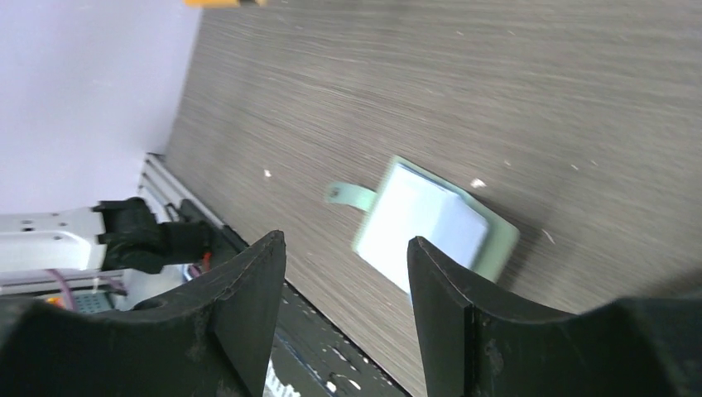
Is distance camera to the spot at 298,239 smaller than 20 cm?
no
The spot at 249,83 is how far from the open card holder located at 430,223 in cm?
35.4
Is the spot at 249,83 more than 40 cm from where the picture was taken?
yes
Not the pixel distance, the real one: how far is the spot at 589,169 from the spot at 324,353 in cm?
30.0
